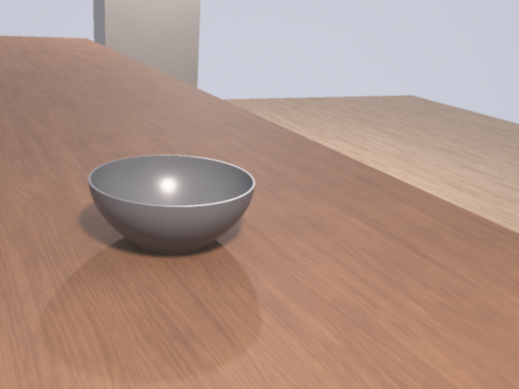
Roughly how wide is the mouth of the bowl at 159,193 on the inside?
12.2 cm
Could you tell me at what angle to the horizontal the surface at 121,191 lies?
58°
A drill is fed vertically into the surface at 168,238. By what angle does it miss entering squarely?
54°
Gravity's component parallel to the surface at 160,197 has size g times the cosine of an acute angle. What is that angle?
41°
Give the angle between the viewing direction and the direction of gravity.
71°
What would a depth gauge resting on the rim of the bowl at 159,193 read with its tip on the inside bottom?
4.6 cm
